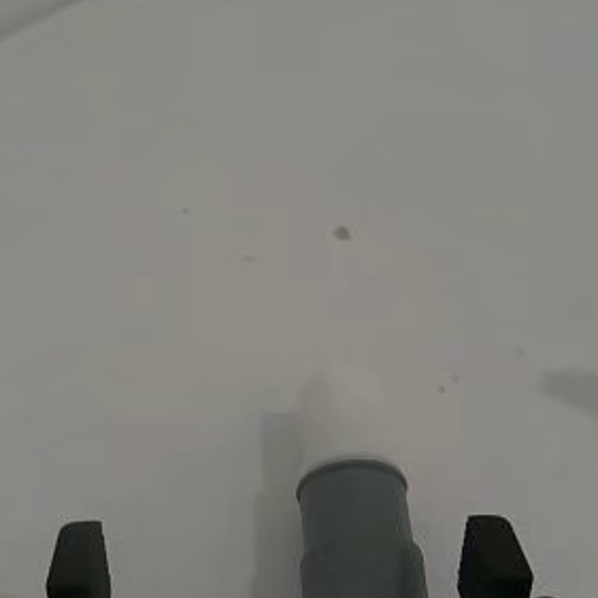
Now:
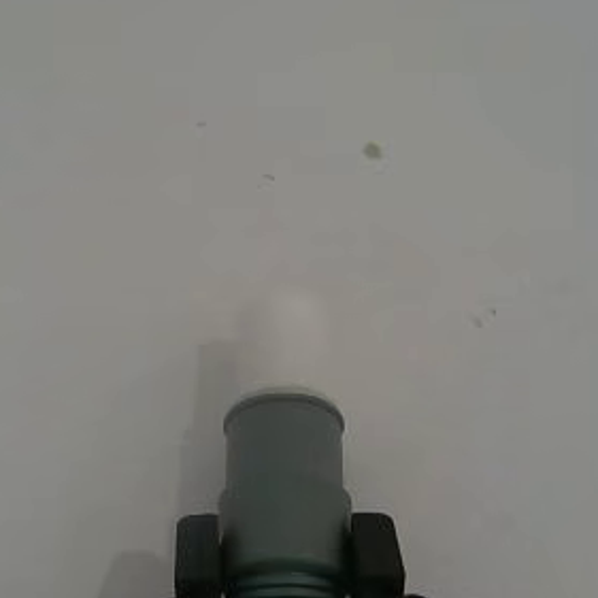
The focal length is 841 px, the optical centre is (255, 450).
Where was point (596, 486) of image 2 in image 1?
[553, 534]
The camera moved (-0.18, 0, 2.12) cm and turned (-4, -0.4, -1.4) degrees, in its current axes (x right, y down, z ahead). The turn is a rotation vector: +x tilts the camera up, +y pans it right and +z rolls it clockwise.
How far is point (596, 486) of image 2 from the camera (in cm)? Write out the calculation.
Same point in image 1: (553, 534)
Lens distortion: small
Without the rotation = (553, 534) rotated by (4, 0.4, 1.4) degrees = (557, 482)
Disparity in x = 557 - 596 = -39 px
Pixels from centre = 557 - 255 = 302 px
Depth = (focal length × move right - pixels from centre × move ahead) / disparity = (841 × (-0.18) - 302 × 2.12) / (-39) = (-151.38 - 640.24) / (-39) = -791.62 / (-39) = 20.3 cm
